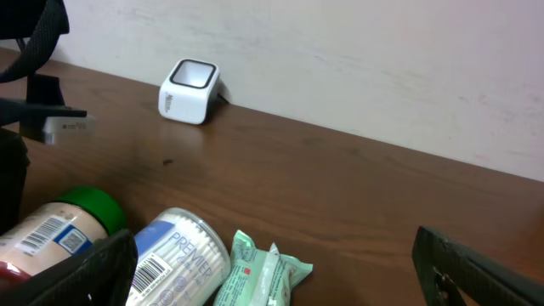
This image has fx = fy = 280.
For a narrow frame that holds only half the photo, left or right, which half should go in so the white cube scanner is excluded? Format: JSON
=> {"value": "right"}
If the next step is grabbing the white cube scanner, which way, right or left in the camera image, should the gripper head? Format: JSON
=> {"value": "left"}
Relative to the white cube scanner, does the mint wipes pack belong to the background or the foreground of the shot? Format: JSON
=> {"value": "the foreground"}
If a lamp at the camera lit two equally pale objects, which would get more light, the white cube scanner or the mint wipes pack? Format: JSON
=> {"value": "the mint wipes pack"}
